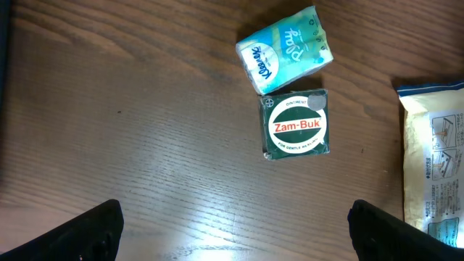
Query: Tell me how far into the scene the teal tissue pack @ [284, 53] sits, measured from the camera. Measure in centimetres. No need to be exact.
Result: It's 20cm away.
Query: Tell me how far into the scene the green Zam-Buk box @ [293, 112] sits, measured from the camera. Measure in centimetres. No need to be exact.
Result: It's 22cm away.
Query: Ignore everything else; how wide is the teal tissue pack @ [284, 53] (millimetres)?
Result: Maybe 50mm.
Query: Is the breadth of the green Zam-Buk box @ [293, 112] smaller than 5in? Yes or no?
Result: yes
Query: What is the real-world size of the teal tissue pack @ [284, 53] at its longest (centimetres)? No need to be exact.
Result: Roughly 8cm at its longest.
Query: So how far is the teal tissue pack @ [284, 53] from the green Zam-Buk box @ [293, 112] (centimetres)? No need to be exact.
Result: approx 5cm
